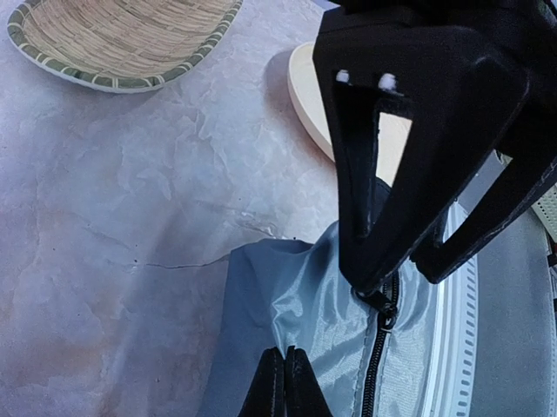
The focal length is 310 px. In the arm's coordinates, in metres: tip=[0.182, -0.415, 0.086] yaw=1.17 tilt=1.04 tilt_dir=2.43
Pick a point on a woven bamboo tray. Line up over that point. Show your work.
Woven bamboo tray: at (105, 45)
Where the gripper would land: (223, 361)
Offset right in the image ≈ -0.123 m
Offset up in the image ≈ 0.214 m
Image right, in the arm's axes = (cos(yaw), sin(yaw)) = (cos(1.17), sin(1.17)) = (0.390, 0.921)
Image up, in the arm's axes = (-sin(yaw), cos(yaw)) = (-0.921, 0.390)
Move = offset right × image right + offset up × image up = -0.123 × (0.390, 0.921) + 0.214 × (-0.921, 0.390) = (-0.245, -0.030) m
Target = tip + move = (0.182, -0.415) + (-0.245, -0.030) = (-0.063, -0.445) m
Distance to move = √((-0.245)² + (-0.030)²) = 0.247 m
Lined up before moving (within 0.02 m)? 0.247 ≥ 0.02, so no
